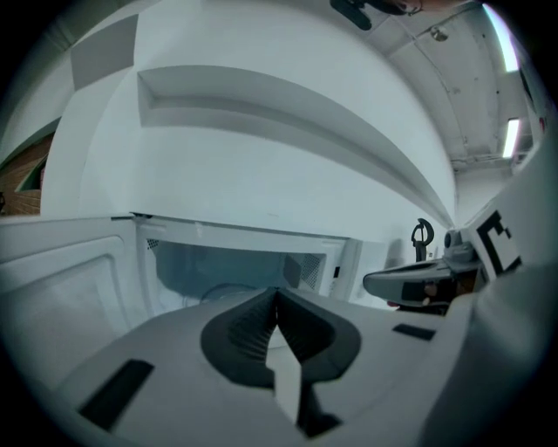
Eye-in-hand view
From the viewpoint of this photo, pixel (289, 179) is 48 centimetres away.
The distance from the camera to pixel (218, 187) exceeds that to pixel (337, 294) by 20 centimetres.
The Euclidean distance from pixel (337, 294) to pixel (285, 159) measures 46 centimetres.
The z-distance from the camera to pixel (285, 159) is 47 centimetres.
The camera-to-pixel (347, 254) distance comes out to 22 centimetres.
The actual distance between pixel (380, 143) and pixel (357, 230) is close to 46 centimetres.
